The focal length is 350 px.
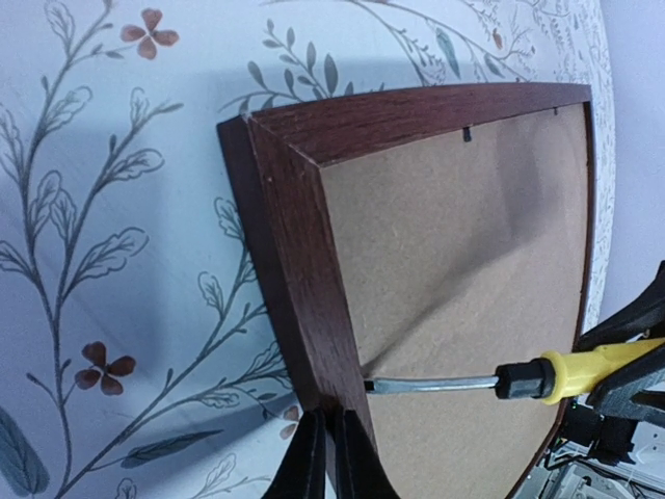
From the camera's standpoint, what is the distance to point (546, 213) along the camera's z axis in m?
0.20

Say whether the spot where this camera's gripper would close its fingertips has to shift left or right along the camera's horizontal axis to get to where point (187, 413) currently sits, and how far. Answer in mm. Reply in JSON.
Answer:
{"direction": "left", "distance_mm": 37}

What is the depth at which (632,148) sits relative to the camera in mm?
447

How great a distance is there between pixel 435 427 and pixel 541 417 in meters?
0.27

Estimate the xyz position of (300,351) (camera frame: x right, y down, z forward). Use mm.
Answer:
(-7, 26, 85)

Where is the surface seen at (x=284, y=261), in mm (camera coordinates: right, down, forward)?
(-10, 4, 75)

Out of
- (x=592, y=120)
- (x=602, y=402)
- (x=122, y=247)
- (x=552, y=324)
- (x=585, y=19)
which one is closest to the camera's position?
(x=122, y=247)

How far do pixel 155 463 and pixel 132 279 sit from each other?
0.05 metres

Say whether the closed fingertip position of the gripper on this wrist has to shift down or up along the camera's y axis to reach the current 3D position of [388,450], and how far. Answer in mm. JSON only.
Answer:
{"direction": "down", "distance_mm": 31}

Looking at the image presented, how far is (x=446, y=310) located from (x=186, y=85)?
11.6 centimetres

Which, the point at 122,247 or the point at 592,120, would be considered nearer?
the point at 122,247

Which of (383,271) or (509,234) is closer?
(383,271)

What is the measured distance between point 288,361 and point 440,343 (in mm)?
67

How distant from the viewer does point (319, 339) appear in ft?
0.28

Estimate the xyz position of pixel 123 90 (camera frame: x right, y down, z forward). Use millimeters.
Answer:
(-43, -32, 61)

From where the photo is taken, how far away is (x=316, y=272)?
0.08 m

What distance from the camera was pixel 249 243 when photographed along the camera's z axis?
0.272 ft

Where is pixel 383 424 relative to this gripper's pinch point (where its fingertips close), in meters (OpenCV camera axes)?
(0.020, 0.015, 0.025)

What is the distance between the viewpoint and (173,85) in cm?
6.7

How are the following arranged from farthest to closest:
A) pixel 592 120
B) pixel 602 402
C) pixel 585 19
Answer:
pixel 585 19, pixel 592 120, pixel 602 402

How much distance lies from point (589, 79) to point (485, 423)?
0.37 meters

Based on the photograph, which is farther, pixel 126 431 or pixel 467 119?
pixel 467 119

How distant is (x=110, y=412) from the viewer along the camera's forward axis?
67 millimetres

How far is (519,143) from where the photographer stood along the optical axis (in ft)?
0.52

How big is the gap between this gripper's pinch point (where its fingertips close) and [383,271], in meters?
0.05

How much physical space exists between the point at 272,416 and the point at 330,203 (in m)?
0.07

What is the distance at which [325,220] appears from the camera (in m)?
0.08
